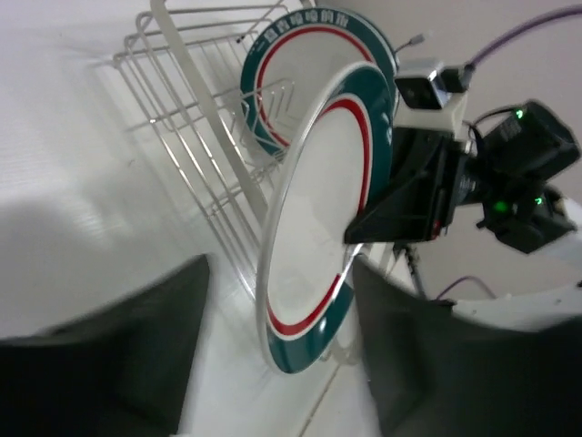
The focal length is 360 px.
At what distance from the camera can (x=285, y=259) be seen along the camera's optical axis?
0.23m

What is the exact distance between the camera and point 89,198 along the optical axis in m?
0.29

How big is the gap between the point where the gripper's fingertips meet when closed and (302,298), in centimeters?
10.6

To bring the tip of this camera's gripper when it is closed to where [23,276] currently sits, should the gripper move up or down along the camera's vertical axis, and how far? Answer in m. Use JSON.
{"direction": "down", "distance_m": 0.021}

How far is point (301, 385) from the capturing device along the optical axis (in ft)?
1.58

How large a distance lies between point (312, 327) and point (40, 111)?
263 millimetres

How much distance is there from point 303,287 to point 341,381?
38.8 centimetres

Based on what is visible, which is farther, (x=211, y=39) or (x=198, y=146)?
(x=211, y=39)

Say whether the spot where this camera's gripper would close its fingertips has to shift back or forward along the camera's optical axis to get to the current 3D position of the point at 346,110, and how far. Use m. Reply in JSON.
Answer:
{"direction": "forward", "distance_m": 0.073}

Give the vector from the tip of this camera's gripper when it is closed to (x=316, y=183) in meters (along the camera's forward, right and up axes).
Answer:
(0.085, 0.021, 0.042)

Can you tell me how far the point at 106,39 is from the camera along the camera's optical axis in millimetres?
333

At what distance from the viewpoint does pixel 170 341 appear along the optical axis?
95mm

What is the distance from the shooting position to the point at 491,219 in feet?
1.25

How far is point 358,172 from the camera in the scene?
0.896 feet

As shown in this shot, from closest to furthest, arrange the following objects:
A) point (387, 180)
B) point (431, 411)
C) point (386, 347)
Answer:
point (431, 411)
point (386, 347)
point (387, 180)

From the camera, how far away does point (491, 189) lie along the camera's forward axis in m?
0.37

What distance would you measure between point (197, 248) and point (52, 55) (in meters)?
0.21

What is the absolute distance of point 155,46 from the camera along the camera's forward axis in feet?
1.25

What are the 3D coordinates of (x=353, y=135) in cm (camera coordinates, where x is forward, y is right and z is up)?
(24.4, 4.0, 5.7)

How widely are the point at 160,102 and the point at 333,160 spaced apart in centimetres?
22.4

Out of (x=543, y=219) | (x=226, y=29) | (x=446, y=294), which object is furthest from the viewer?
(x=446, y=294)

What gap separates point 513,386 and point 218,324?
1.206 feet

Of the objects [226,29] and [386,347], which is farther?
[226,29]

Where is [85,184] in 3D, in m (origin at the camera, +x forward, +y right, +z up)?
(0.290, -0.171, 0.028)

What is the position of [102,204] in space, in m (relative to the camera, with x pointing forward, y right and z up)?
(0.298, -0.162, 0.012)

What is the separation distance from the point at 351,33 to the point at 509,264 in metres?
0.81

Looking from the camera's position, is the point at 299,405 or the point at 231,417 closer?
the point at 231,417
